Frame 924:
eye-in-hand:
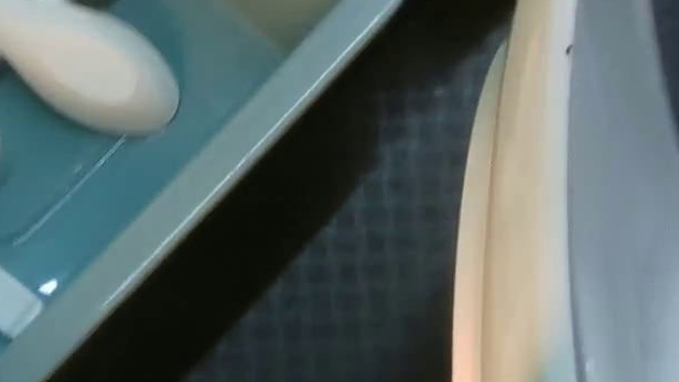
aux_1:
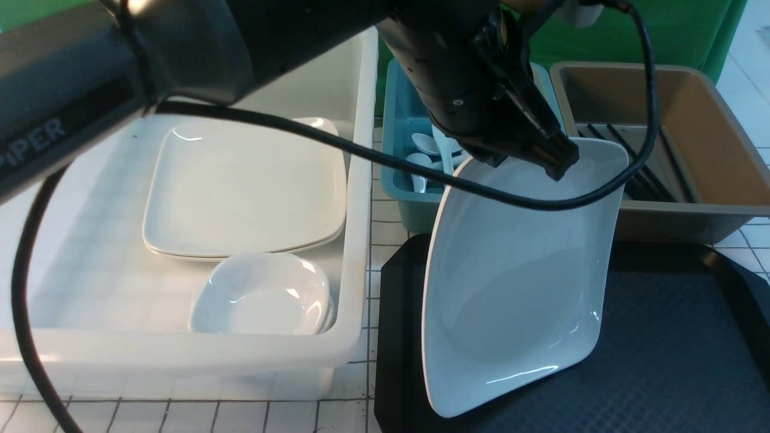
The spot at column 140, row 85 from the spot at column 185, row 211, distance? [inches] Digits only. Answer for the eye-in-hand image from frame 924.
4.1
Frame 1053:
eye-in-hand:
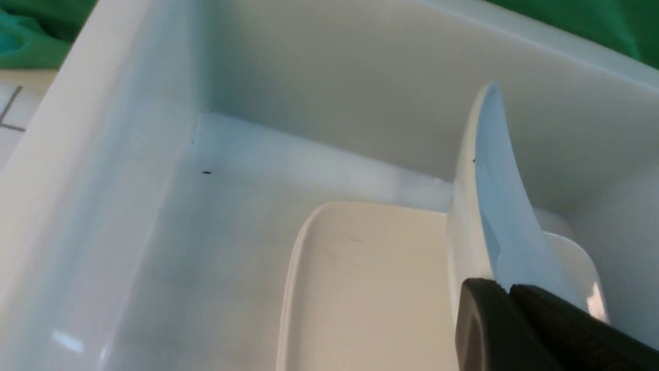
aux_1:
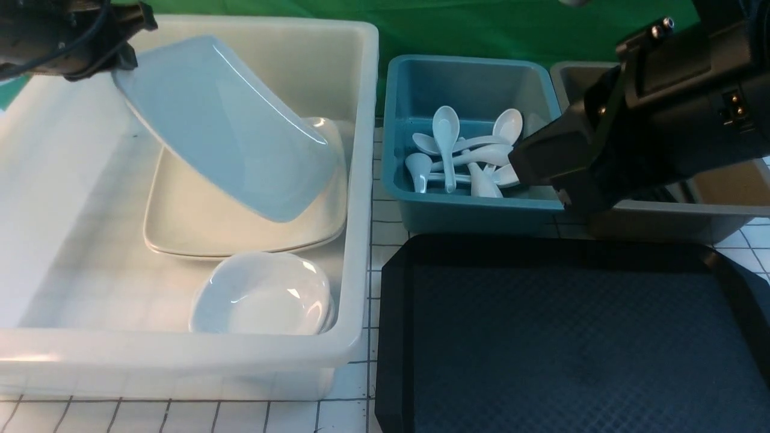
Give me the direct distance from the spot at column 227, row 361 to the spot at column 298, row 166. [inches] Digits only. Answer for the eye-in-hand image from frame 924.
3.1
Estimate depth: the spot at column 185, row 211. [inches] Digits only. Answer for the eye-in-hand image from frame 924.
11.0
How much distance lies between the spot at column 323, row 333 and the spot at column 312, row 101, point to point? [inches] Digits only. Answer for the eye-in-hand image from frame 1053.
6.2
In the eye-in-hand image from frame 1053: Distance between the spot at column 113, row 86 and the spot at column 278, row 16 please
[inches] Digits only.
4.4
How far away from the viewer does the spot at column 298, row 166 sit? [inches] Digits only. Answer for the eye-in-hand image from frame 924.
14.8
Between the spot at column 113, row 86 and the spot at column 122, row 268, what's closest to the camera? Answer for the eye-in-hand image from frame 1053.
spot at column 113, row 86
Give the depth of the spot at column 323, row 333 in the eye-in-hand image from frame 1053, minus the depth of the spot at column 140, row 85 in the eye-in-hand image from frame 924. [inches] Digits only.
-3.8
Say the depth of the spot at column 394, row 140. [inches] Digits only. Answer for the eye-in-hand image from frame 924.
15.0
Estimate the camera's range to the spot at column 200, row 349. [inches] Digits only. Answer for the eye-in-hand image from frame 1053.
10.8
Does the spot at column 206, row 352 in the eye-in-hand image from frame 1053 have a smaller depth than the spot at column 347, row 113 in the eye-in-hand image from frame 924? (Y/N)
Y.
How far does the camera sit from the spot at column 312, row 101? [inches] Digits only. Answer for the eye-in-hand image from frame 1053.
12.9
